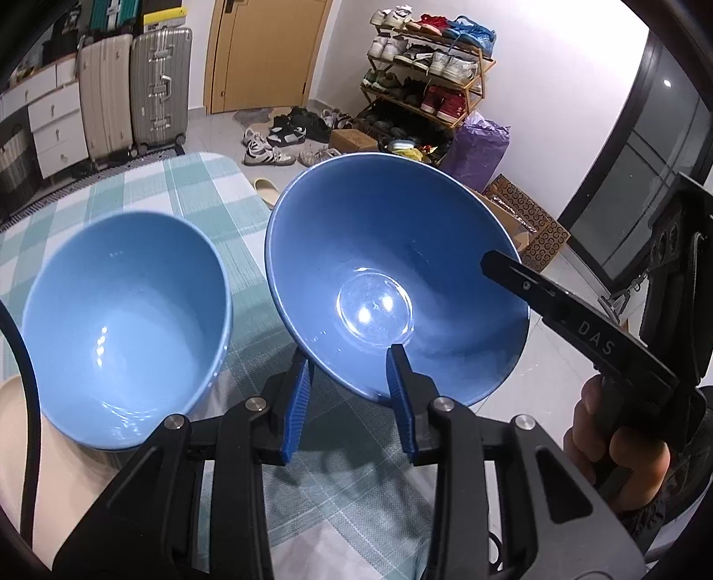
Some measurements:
**Question:** Find the darker blue bowl. Give the pixel, then the depth in m. Don't guess: give "NOT_FOUND" if it isn't shown.
**Answer:** (393, 276), 0.2 m

**Question:** How far is point (411, 59) from me, looking through this camera, in m? A rough figure will do. Number only.
**Answer:** 1.3

**Question:** depth of point (183, 131)
[m] A rough figure will do. Number only.
**Answer:** 1.5

